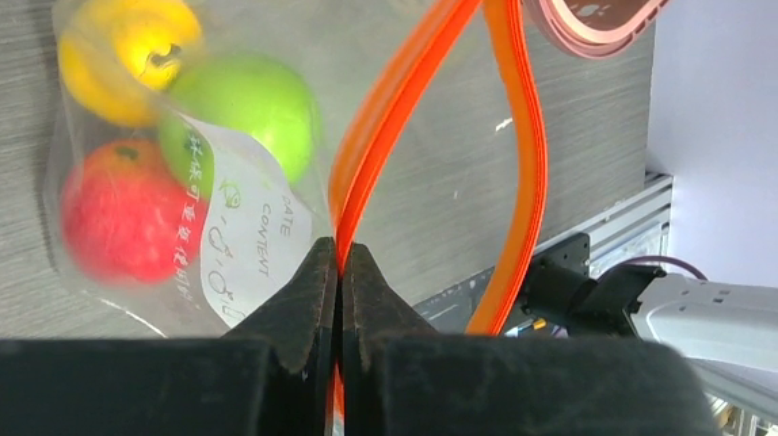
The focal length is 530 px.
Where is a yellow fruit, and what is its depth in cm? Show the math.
Pixel: (122, 44)
Edges: (70, 20), (175, 76)
Size in pixels = √((175 - 70)² + (76 - 20)²) = 119 px
Actual size ≈ 6.5 cm
Depth = focal length × actual size / size in pixels = 530 × 6.5 / 119 = 28.9 cm
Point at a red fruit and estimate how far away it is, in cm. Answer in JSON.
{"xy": [132, 224], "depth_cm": 29.2}
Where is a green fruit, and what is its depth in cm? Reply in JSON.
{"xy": [210, 91], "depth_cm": 28.9}
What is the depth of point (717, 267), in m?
0.749
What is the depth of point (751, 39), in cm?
62.7
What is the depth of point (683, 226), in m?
0.774
